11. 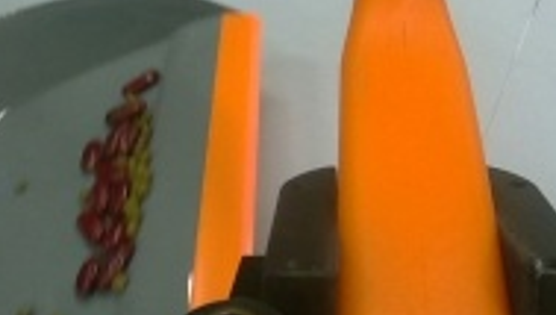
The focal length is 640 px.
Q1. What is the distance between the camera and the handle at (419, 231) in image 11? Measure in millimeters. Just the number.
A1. 84

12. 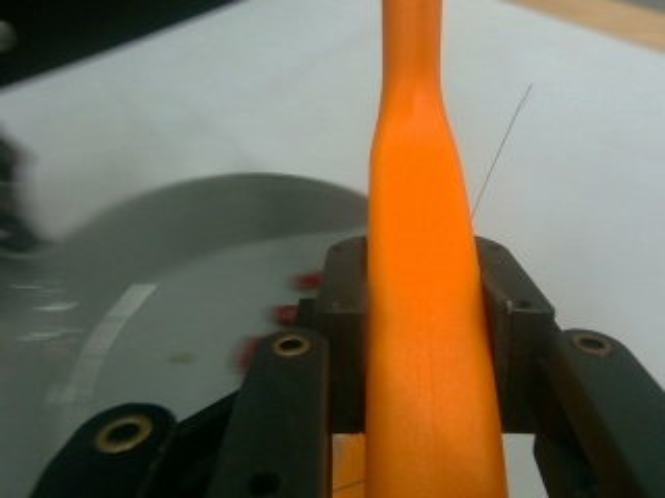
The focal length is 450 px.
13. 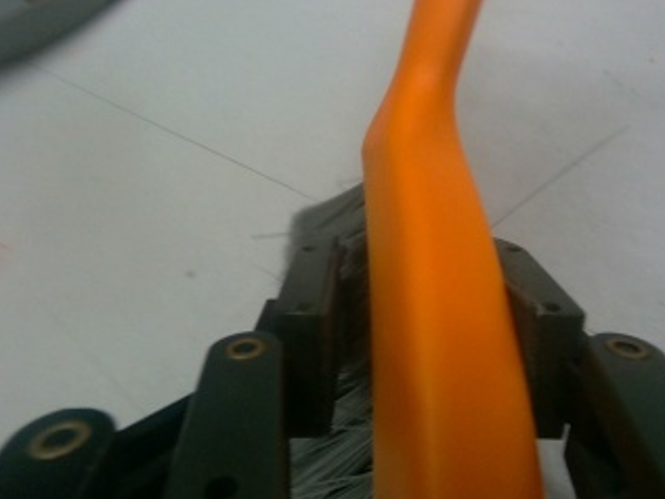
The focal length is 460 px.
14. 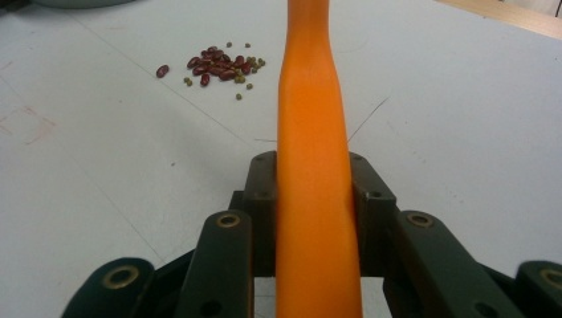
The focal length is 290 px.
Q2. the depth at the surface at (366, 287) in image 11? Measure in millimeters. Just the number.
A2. 81

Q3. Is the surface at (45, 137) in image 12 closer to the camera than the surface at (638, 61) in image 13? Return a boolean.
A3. False

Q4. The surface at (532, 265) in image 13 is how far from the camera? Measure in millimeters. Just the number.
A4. 87

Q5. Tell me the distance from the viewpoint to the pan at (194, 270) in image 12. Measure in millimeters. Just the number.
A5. 228

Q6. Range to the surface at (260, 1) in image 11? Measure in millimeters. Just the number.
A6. 370

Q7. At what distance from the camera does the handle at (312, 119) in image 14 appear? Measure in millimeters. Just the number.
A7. 97

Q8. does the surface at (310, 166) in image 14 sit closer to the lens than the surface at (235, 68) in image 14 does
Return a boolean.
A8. True

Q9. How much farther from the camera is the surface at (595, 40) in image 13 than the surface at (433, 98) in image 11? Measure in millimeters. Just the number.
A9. 59

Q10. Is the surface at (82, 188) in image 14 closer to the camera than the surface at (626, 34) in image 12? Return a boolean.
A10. True

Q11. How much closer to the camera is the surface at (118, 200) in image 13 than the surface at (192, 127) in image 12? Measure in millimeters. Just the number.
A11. 100

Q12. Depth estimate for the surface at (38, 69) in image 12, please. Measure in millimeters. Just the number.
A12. 399

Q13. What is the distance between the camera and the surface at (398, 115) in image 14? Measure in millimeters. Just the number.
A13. 230

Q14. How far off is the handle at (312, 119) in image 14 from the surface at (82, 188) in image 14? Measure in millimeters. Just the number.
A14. 174

